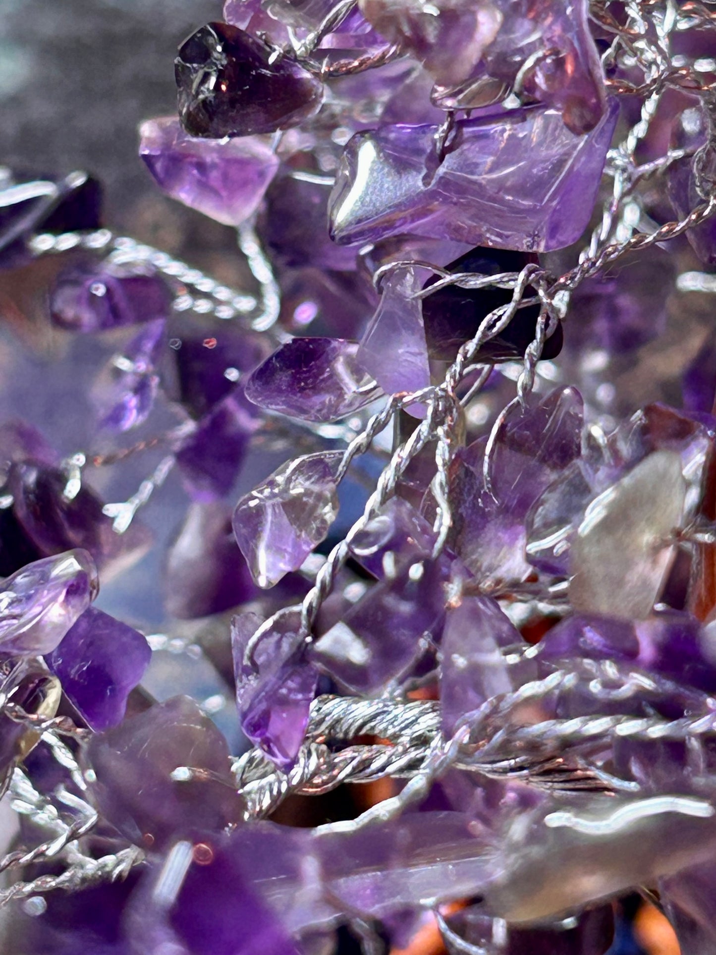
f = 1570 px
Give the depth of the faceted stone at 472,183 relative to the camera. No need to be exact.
8cm
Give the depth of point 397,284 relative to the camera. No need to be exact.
9cm
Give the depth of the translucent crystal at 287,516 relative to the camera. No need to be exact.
9cm
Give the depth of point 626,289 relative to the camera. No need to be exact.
10cm
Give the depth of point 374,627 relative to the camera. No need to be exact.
8cm
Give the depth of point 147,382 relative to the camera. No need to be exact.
10cm
